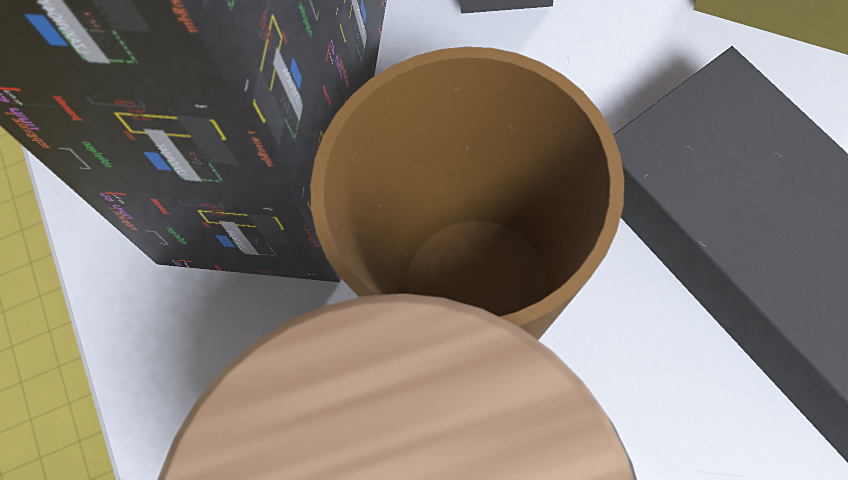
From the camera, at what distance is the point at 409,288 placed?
0.918ft

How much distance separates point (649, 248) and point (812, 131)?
5.8 centimetres

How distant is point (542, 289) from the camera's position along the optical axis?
0.906 feet

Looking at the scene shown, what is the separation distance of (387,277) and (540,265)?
0.051 m

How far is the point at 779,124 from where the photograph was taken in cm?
25.9

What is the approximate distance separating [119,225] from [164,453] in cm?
7.0

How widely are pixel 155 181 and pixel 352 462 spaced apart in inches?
4.32

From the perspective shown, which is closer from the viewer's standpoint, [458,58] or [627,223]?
[458,58]

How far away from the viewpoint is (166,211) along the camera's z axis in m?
0.243

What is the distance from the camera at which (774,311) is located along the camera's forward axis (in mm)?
240

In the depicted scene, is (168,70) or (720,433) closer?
(168,70)

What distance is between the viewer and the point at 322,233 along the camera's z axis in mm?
203

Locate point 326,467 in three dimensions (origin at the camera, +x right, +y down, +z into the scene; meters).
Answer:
(-0.015, 0.035, 0.141)

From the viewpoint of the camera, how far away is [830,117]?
0.958 feet

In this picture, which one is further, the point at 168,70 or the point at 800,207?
the point at 800,207

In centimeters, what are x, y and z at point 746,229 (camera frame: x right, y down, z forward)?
(8.8, -0.3, 24.9)

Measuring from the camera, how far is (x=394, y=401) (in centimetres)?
14.4
